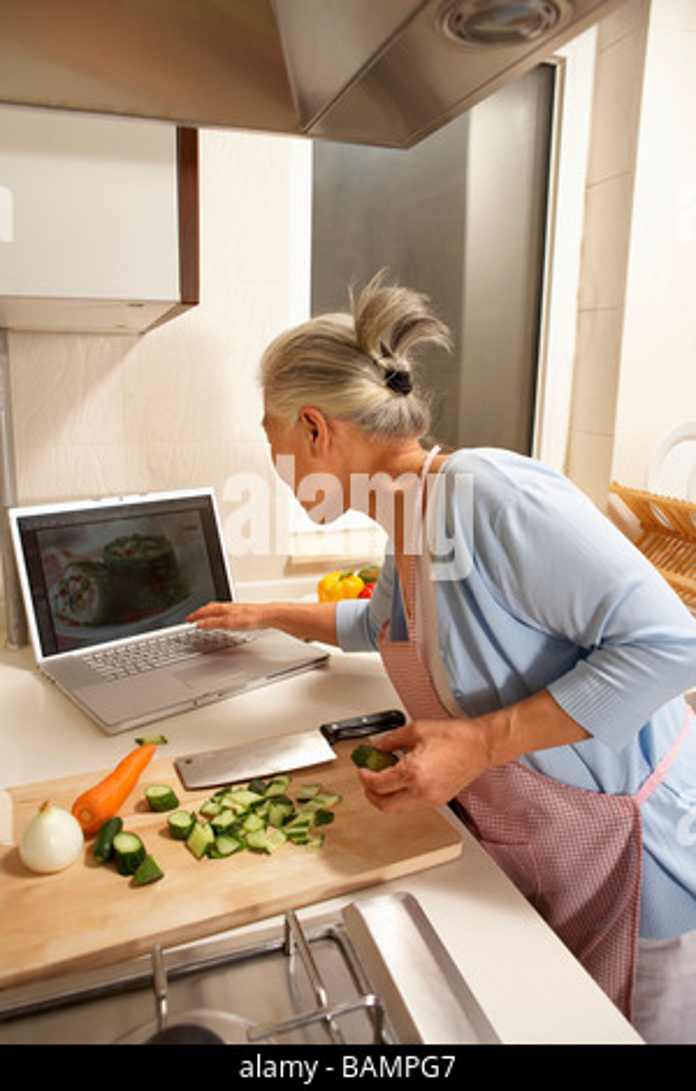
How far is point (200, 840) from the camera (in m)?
0.733
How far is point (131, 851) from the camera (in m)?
0.705
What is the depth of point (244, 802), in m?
0.803
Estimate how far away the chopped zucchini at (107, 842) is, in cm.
72.6
